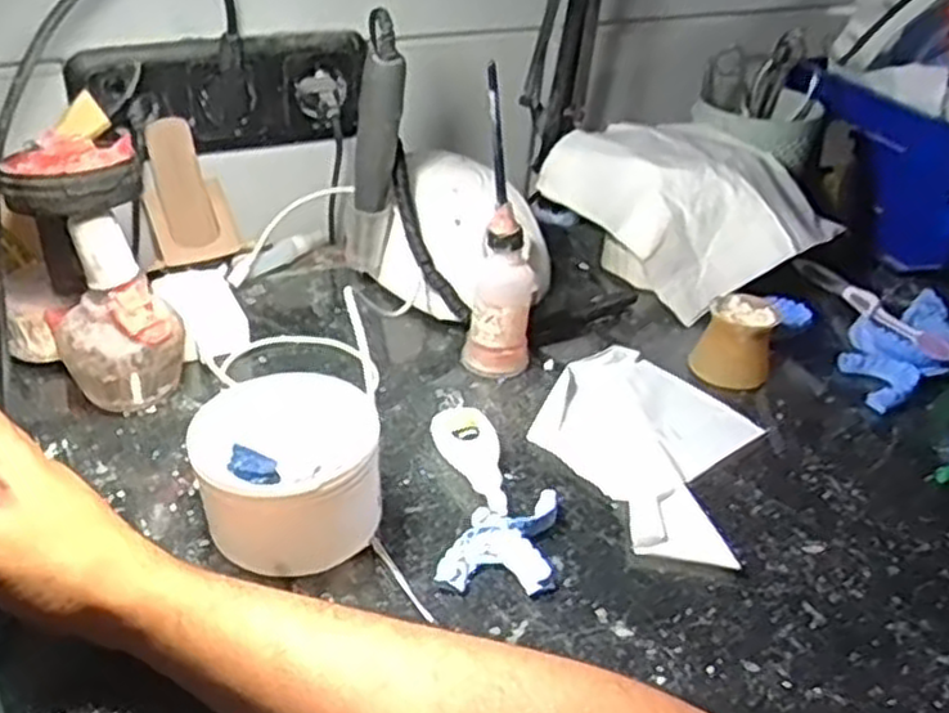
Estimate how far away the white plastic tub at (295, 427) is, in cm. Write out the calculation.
Edges: (344, 289), (344, 562)
Actual size ≈ 14.0 cm
Size in the image = 562 − 289 = 273 px
Focal length ≈ 900 px
Depth = focal length × actual size ÷ size in the image = 900 × 14.0 ÷ 273 = 46.2 cm
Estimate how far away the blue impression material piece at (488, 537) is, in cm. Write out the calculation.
Edges: (434, 574), (554, 574)
Actual size ≈ 6.3 cm
Size in the image = 554 − 434 = 120 px
Depth = focal length × actual size ÷ size in the image = 900 × 6.3 ÷ 120 = 47.2 cm
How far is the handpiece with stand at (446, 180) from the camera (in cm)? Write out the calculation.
Edges: (368, 42), (547, 291)
Actual size ≈ 21.2 cm
Size in the image = √((547 − 368)² + (291 − 42)²) = 307 px
Depth = focal length × actual size ÷ size in the image = 900 × 21.2 ÷ 307 = 62.1 cm
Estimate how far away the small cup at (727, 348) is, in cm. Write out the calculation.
Edges: (733, 293), (732, 391)
Actual size ≈ 6.5 cm
Size in the image = √((733 − 732)² + (391 − 293)²) = 98 px
Depth = focal length × actual size ÷ size in the image = 900 × 6.5 ÷ 98 = 59.7 cm
